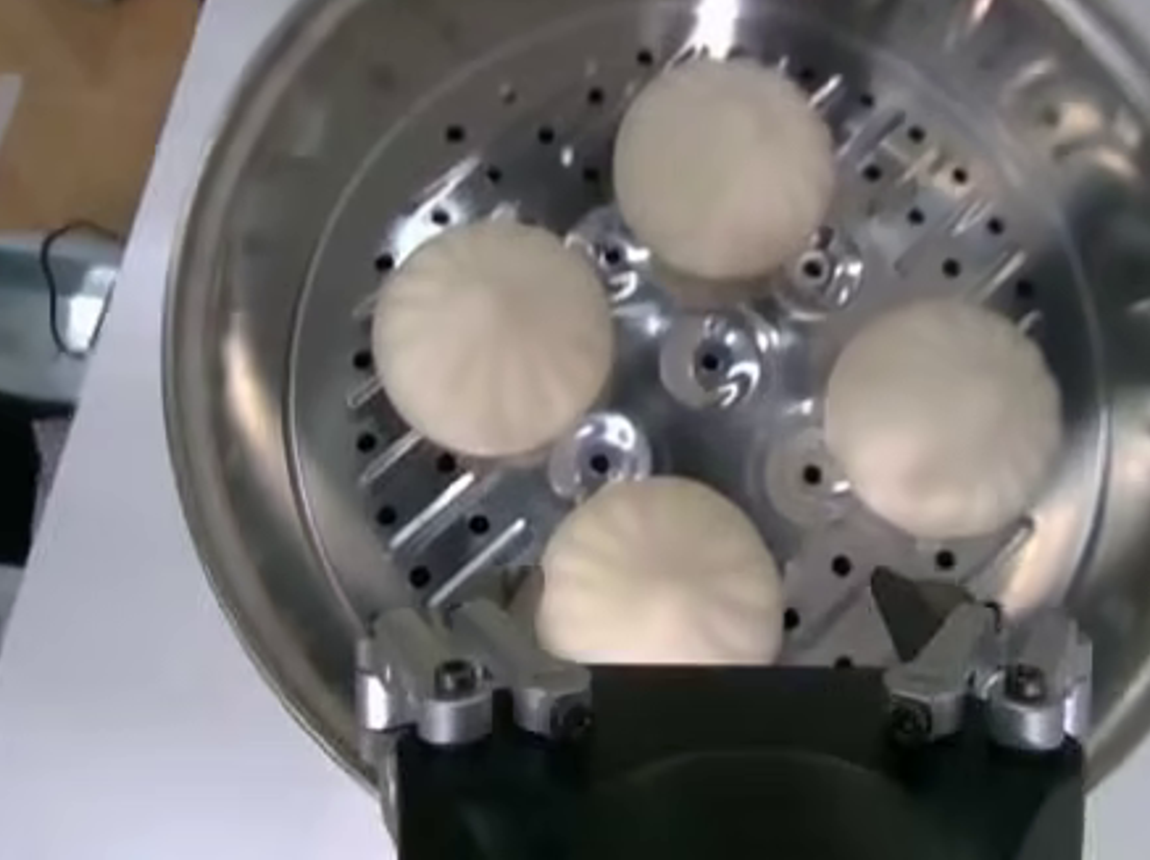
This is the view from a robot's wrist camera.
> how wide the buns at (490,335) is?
76mm.
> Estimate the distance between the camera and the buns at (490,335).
263mm.
